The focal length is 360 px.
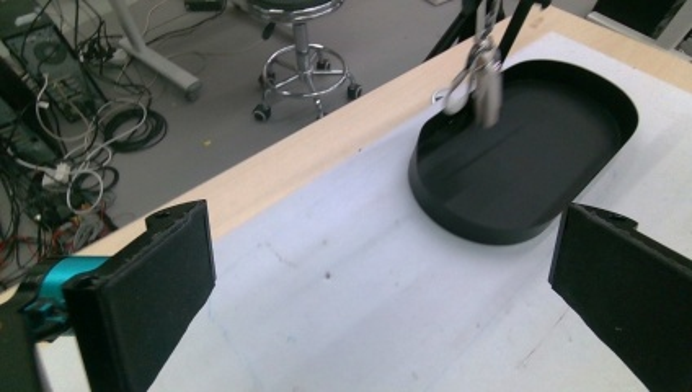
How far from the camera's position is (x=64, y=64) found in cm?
120.6

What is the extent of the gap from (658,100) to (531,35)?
0.211 meters

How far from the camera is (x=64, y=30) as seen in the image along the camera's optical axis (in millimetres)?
1617

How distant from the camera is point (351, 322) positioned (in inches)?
11.02

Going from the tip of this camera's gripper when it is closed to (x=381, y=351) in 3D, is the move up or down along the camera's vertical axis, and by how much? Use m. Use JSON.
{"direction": "down", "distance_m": 0.110}

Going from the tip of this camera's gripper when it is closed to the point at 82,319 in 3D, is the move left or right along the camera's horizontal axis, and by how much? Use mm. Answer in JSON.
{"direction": "left", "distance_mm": 51}

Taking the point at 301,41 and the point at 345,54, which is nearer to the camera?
the point at 301,41

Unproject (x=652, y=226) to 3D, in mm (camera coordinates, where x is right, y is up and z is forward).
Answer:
(293, -29, 337)

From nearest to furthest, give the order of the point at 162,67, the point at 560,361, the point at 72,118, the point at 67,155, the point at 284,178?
the point at 560,361
the point at 284,178
the point at 67,155
the point at 72,118
the point at 162,67

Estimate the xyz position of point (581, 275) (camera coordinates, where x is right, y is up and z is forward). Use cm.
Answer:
(5.8, -1.9, 8.6)

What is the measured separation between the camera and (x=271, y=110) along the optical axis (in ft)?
4.555

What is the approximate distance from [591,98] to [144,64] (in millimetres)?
1688

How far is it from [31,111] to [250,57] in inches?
32.32

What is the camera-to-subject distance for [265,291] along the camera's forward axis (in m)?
0.294

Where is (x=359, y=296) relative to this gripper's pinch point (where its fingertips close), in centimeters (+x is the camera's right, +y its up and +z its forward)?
(0.2, -7.5, 17.9)

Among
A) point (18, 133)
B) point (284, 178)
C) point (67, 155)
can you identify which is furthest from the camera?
point (67, 155)

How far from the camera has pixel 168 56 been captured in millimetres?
1605

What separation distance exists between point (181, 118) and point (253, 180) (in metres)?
1.143

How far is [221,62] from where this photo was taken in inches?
61.91

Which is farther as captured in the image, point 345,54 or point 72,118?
point 345,54

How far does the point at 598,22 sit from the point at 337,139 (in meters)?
2.024

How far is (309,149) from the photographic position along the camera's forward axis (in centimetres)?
41.8

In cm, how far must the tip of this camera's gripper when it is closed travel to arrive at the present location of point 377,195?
24.2

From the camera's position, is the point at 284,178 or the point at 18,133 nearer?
the point at 284,178

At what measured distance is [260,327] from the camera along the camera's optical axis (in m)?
0.276

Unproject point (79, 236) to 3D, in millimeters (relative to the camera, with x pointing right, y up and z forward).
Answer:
(-779, -116, 1024)

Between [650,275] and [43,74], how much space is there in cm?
160.5
